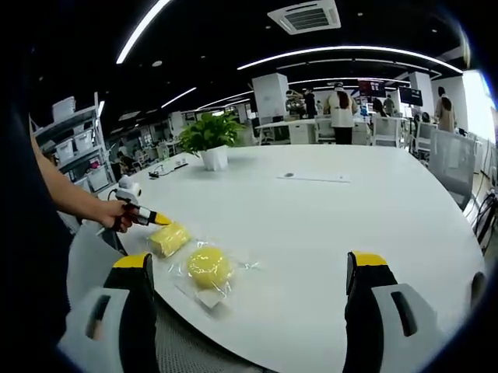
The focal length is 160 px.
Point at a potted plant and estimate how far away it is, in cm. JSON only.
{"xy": [206, 137], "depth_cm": 74.1}
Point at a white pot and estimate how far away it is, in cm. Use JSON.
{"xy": [215, 158], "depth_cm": 88.1}
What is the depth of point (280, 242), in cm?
33.0
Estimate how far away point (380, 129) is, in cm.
177.7
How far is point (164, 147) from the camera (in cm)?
553.0
